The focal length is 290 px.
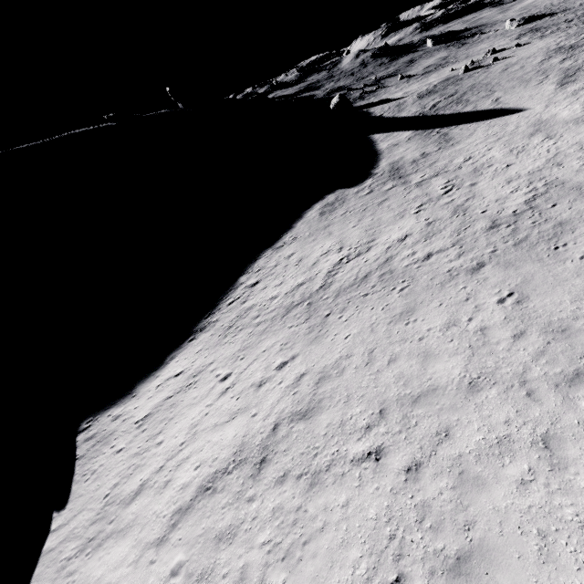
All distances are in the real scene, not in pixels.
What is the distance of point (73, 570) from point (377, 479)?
11131 mm

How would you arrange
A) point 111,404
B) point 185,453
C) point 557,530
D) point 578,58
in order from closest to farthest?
1. point 557,530
2. point 185,453
3. point 111,404
4. point 578,58

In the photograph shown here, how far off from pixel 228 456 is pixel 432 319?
976 cm

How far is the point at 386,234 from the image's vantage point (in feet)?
65.3

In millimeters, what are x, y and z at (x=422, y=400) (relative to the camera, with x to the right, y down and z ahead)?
(4217, 3506, 9469)

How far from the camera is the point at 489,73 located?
4225 centimetres

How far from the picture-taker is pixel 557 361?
860 centimetres

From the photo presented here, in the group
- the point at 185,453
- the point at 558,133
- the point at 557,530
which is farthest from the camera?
the point at 558,133

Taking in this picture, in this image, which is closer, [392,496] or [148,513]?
[392,496]

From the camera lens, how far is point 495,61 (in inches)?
1861

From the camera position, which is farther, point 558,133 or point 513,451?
point 558,133

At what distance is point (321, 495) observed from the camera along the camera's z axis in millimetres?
8555

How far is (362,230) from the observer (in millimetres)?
21812

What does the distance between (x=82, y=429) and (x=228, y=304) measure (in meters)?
11.2

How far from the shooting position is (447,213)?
1886 cm

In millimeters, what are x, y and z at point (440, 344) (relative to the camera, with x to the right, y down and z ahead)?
(5538, 1960, 10906)

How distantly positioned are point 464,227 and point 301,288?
10.1 m

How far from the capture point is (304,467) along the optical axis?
9.48 meters

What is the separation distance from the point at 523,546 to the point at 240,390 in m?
10.9

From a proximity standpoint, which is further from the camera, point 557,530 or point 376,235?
point 376,235

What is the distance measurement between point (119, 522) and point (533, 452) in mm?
13978

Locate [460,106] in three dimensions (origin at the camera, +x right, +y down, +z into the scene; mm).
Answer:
(21621, -23848, 37500)

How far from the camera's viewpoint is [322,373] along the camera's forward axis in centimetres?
1243
